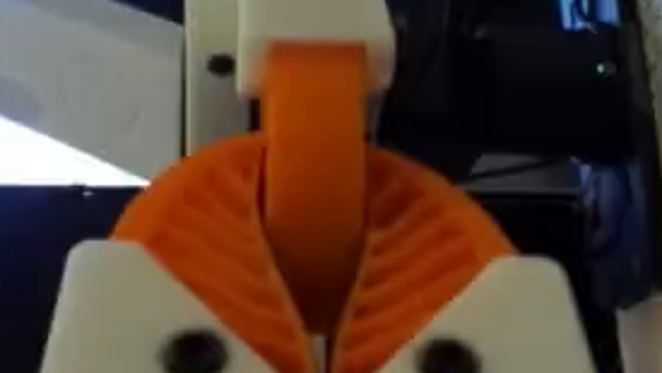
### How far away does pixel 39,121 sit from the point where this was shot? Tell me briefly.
Pixel 39,121 appears at a camera distance of 31.5 centimeters.

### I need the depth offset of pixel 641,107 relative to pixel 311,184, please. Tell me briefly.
With pixel 311,184 set to zero depth, pixel 641,107 sits at 25.1 centimeters.

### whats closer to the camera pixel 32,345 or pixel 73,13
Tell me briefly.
Of pixel 32,345 and pixel 73,13, the lower depth value goes to pixel 73,13.

